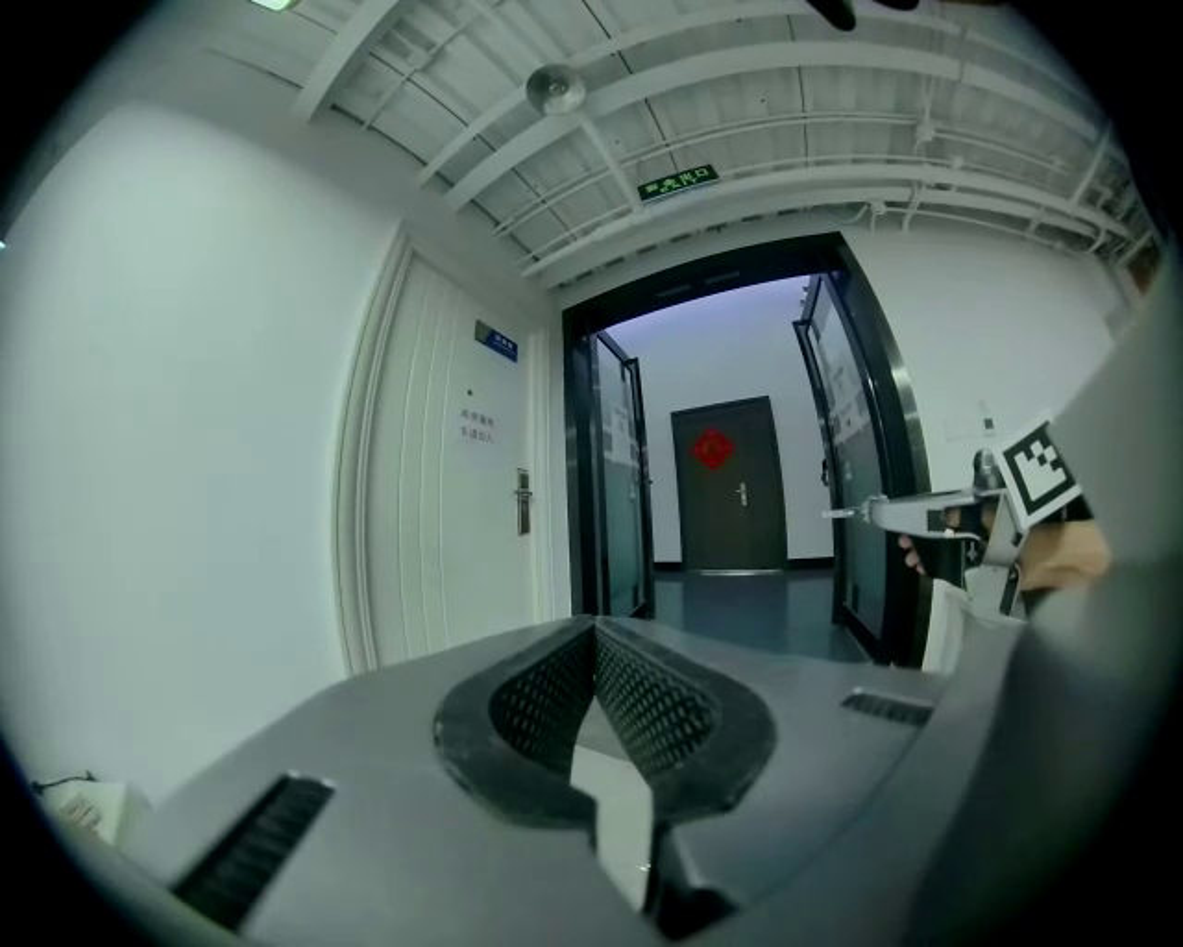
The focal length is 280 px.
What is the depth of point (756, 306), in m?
3.59
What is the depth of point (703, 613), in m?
2.27
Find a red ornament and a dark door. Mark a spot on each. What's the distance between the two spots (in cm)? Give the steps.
Red ornament: pixel (712, 448), depth ≈ 376.6 cm
Dark door: pixel (731, 511), depth ≈ 355.5 cm
Offset in the image plane ≈ 89.6 cm
Depth offset = 376.6 − 355.5 = 21.1 cm
Straight-line distance = √(offset in the image plane² + depth offset²) = √(89.6² + 21.1²) = 92.1 cm
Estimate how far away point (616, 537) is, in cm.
181.5
